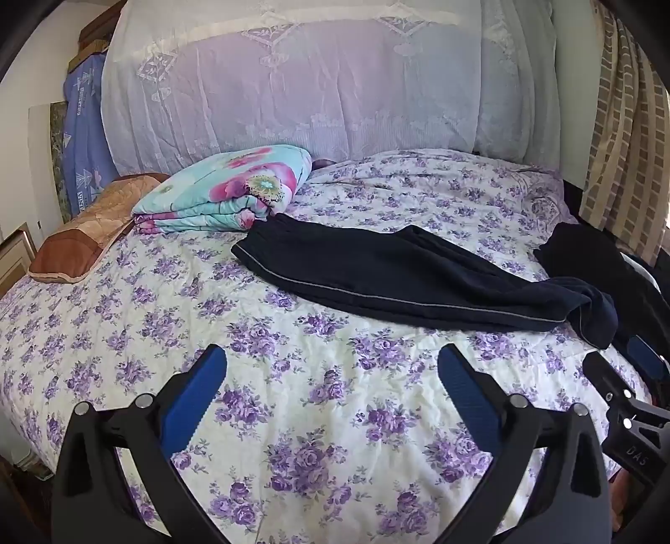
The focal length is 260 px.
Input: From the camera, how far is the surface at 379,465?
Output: 183 mm
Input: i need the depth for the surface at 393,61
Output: 605 mm
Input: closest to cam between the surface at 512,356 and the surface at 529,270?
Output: the surface at 512,356
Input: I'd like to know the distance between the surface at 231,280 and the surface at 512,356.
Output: 428 mm
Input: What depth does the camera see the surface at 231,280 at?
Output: 391 mm
